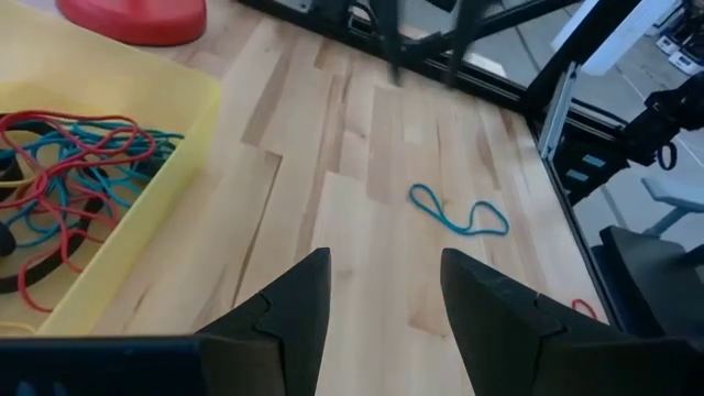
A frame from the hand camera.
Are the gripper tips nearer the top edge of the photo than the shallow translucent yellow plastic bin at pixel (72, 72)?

no

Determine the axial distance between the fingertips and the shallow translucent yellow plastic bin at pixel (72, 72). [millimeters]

214 mm

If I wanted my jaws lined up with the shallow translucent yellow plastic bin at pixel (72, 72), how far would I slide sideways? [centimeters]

24.6 cm to the left

